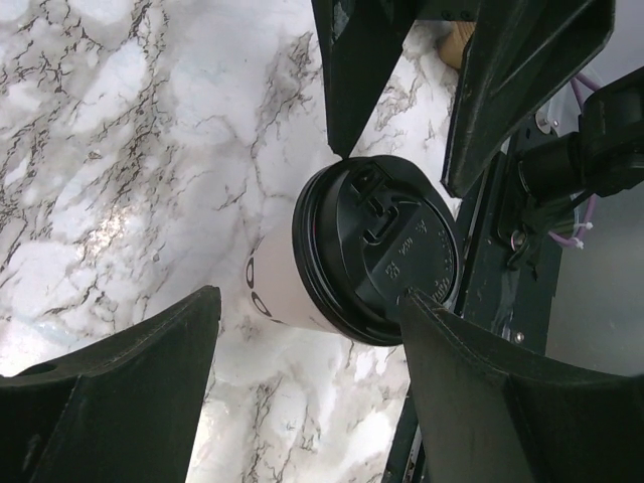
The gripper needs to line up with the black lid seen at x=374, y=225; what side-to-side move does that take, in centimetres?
Something like 2.7 cm to the right.
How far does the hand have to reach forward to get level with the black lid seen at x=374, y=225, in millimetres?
32 mm.
